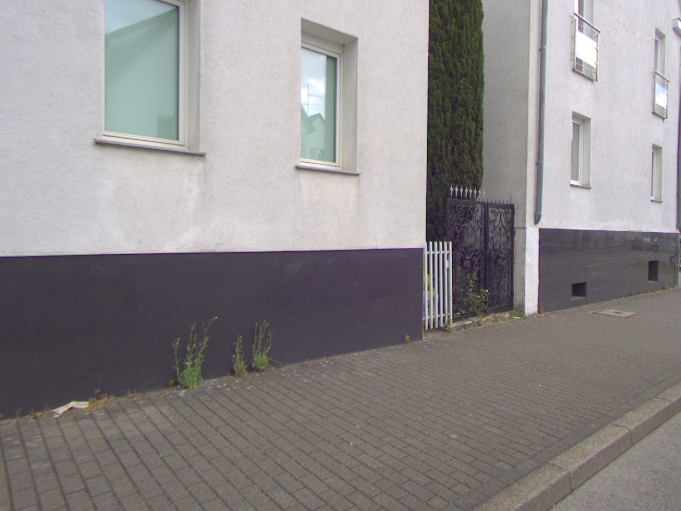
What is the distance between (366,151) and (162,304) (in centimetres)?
274

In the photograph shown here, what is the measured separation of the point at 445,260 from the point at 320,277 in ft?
7.71

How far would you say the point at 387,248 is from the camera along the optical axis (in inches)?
225

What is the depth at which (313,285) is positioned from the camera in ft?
16.5

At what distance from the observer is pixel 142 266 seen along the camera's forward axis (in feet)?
13.0

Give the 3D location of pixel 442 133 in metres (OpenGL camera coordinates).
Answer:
(1.60, 1.84, -7.32)

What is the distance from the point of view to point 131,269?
392cm

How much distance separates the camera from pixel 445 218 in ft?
23.7

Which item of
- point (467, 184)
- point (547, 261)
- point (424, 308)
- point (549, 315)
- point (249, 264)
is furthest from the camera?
point (547, 261)

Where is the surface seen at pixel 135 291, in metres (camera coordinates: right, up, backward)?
(-1.64, -0.28, -3.93)

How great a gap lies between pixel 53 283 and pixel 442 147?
5529 mm

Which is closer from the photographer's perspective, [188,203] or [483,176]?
[188,203]

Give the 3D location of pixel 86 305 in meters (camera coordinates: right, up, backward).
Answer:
(-1.93, -0.36, -3.75)

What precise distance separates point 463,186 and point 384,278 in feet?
7.70

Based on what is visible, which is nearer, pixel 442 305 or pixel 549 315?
pixel 442 305

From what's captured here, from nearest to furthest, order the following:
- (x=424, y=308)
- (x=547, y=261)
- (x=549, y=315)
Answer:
(x=424, y=308)
(x=549, y=315)
(x=547, y=261)

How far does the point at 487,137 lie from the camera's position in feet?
27.8

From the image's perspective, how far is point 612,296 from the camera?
33.8ft

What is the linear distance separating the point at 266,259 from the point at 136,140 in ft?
5.01

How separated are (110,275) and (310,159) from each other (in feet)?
7.82

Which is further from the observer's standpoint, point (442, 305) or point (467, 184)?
point (467, 184)

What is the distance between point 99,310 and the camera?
377cm

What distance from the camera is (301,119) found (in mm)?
4902
